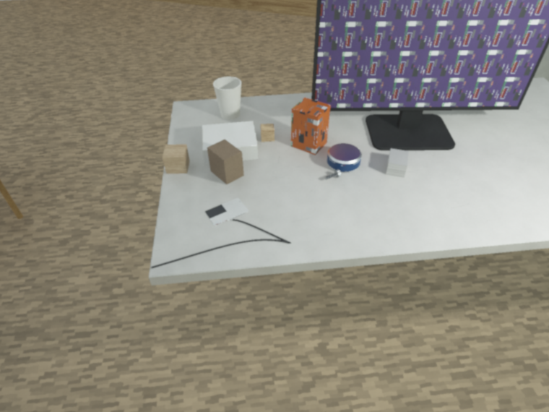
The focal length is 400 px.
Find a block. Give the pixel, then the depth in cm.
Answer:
(397,162), 97.9 cm

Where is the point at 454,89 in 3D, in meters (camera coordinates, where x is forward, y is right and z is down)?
(1.040, 0.462, -0.297)

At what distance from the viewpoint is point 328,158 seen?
3.339 ft

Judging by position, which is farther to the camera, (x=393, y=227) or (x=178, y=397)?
(x=178, y=397)

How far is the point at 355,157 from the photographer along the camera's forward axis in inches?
39.38

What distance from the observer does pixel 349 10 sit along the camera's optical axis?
90.8 cm

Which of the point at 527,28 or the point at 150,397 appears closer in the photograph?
the point at 527,28

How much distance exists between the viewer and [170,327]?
163.7 centimetres

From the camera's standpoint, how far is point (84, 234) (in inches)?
79.24

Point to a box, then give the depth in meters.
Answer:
(225, 161), 0.938 meters

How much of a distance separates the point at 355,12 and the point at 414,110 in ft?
1.022

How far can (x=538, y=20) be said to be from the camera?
0.922 metres

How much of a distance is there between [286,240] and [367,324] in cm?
95.6

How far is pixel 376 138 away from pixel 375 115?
119 mm

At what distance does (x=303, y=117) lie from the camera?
1.011 m

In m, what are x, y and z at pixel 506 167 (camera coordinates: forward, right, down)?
(1.020, 0.584, -0.097)

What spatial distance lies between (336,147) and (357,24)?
0.944 feet

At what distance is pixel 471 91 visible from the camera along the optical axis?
1.043m

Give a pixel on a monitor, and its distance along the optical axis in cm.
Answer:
(428, 57), 98.1 cm

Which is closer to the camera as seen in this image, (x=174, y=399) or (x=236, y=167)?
(x=236, y=167)
